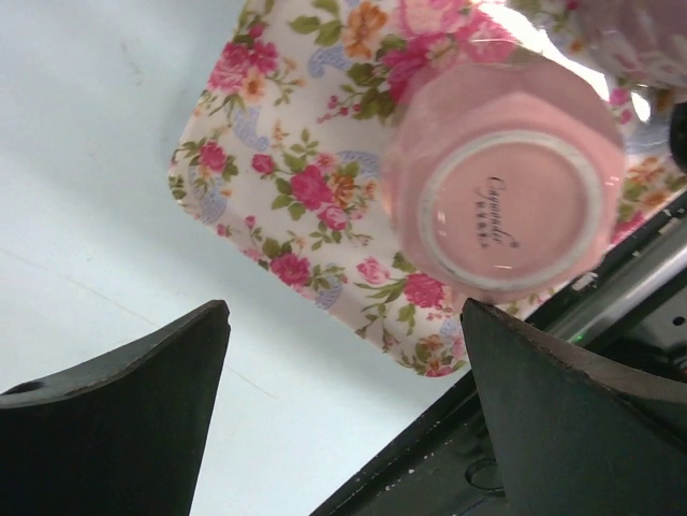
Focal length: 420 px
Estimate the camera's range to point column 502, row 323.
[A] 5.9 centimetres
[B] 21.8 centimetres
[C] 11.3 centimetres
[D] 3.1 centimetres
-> [C]
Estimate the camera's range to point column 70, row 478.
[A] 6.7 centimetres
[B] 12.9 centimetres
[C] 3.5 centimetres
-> [A]
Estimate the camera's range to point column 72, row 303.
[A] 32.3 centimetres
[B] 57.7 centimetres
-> [A]
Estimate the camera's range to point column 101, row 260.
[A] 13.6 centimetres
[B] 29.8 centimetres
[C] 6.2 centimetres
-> [B]
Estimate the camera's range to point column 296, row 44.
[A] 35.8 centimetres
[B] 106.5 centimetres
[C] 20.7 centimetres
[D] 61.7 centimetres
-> [C]
